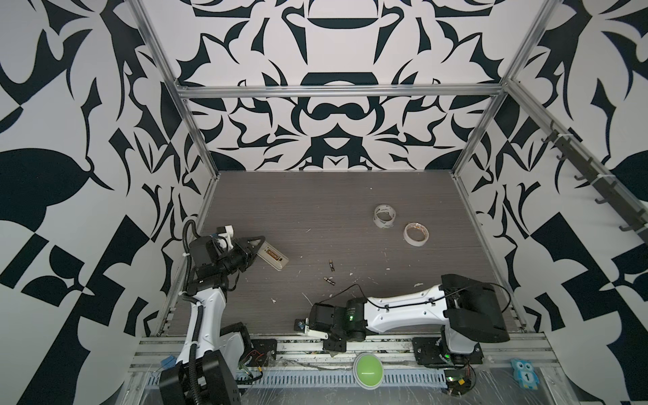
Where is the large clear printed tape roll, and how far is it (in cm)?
(384, 215), 107.0 cm
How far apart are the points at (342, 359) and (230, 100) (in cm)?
97.6
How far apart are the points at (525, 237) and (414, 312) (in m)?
0.632
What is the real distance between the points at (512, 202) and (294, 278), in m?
0.824
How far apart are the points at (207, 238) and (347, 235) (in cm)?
52.9
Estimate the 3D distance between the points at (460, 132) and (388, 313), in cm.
91.6
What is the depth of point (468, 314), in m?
0.430
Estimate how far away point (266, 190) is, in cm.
121.7
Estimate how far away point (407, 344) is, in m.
0.774
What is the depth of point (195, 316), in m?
0.505
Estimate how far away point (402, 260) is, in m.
0.950
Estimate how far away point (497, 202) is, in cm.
99.7
